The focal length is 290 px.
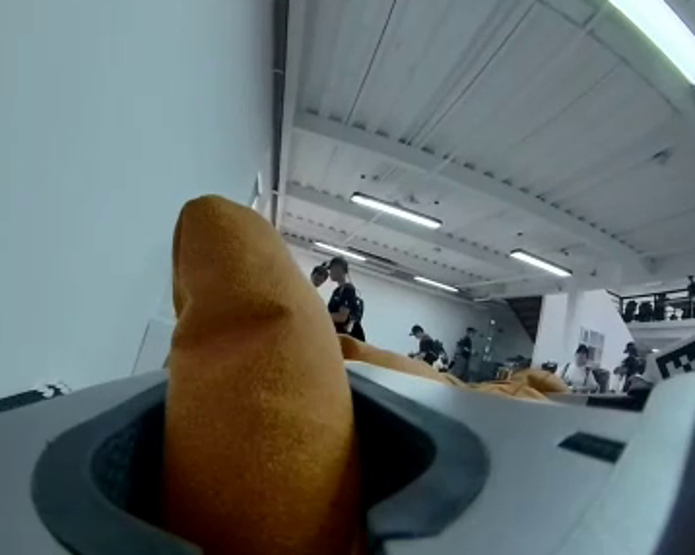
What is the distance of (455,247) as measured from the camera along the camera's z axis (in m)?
4.83

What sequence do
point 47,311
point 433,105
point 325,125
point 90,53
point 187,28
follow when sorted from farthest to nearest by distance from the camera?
1. point 325,125
2. point 433,105
3. point 187,28
4. point 47,311
5. point 90,53

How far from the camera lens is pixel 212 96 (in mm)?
944

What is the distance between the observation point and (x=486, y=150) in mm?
2538

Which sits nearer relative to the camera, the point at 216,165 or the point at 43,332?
the point at 43,332

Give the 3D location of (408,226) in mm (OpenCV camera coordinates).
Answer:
(963, -774, 4624)

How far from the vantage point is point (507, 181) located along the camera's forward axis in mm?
2927

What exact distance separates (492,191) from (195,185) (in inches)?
109.98

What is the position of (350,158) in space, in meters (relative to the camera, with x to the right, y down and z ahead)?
(0.078, -1.333, 3.178)

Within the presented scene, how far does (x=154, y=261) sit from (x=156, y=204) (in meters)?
0.25

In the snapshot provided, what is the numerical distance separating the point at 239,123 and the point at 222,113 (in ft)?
1.09

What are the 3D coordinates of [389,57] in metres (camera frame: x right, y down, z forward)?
(0.378, -1.477, 1.725)

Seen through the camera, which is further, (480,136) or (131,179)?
(480,136)

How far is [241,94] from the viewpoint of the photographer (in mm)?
1290

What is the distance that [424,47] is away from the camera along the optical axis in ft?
5.26

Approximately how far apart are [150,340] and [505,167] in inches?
125.07

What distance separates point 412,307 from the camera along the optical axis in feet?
21.54

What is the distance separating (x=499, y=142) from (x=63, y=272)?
2995 mm

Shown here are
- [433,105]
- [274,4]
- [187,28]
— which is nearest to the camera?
[187,28]

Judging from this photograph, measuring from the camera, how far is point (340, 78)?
1996 mm

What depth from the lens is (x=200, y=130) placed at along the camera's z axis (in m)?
0.97

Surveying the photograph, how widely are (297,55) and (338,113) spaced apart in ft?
2.87
